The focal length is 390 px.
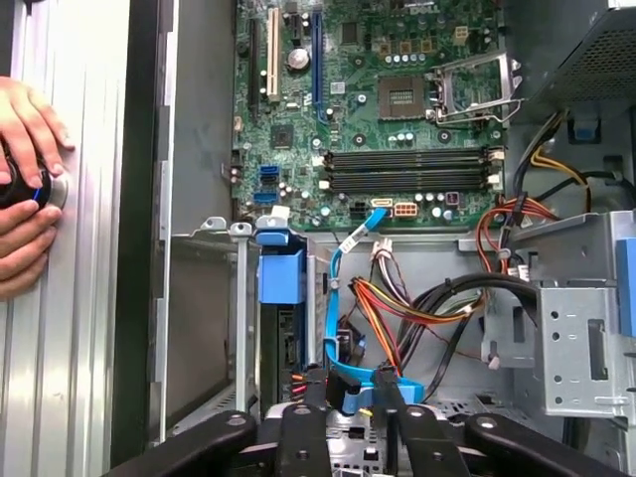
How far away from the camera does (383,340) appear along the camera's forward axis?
11.29 inches

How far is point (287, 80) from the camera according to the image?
1.227ft

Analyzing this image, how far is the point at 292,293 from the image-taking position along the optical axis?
0.703 ft

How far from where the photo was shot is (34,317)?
0.41m

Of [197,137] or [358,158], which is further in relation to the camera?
[358,158]

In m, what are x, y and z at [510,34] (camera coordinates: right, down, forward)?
(0.169, -0.184, 0.342)

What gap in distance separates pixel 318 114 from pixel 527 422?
305 millimetres

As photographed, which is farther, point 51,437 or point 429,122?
point 51,437

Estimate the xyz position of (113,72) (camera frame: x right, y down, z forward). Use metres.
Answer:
(-0.220, -0.185, 0.419)

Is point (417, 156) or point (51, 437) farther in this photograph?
point (51, 437)

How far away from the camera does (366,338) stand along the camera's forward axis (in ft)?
1.17

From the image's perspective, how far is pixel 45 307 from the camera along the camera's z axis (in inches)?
16.00

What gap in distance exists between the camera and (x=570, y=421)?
198 millimetres

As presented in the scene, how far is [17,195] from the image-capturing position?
0.38 meters

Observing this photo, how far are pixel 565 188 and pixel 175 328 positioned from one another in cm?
33.8

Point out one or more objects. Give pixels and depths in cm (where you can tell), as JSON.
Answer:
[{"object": "disk", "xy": [280, 279], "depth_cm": 21.5}, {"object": "blue cable", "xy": [333, 299]}]

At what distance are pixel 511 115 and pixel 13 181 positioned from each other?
0.46 metres

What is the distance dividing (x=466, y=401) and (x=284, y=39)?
0.37 m
